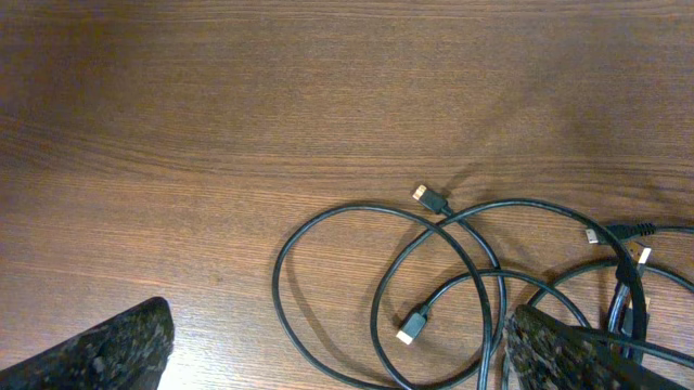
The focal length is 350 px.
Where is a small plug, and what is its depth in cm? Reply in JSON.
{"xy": [415, 321], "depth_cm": 28.0}
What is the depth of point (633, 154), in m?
0.284
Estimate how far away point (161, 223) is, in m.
0.335
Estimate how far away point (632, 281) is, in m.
0.242
